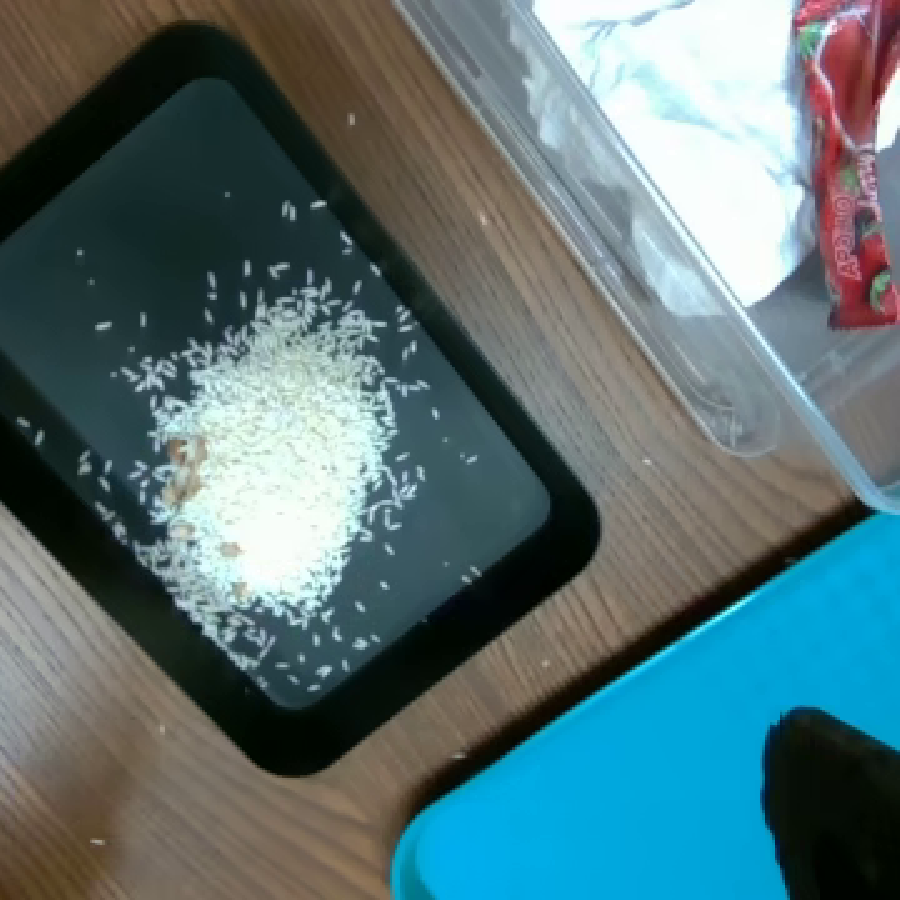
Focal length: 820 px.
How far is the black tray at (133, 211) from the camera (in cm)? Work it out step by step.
True size ≈ 29.5 cm
Opposite edges: (18, 160), (453, 667)
Size in the image = sqrt((453 - 18)^2 + (667 - 160)^2) = 668 px
Depth = focal length * true size / size in the image = 820 * 29.5 / 668 = 36.2 cm
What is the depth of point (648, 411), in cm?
37.9
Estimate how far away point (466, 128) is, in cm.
34.6
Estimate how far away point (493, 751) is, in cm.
40.9
